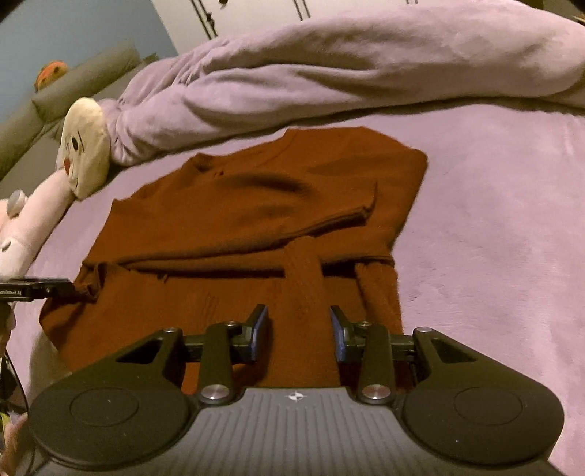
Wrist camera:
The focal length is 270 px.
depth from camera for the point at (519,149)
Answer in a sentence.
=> The point at (519,149) lies at roughly 8 in from the camera.
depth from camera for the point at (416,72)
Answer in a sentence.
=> The point at (416,72) lies at roughly 11 in from the camera.
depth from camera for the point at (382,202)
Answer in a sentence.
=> The point at (382,202) lies at roughly 8 in from the camera.
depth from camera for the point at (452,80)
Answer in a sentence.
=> The point at (452,80) lies at roughly 11 in from the camera.
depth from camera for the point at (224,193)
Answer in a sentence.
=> The point at (224,193) lies at roughly 11 in from the camera.
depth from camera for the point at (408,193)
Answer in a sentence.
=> The point at (408,193) lies at roughly 9 in from the camera.
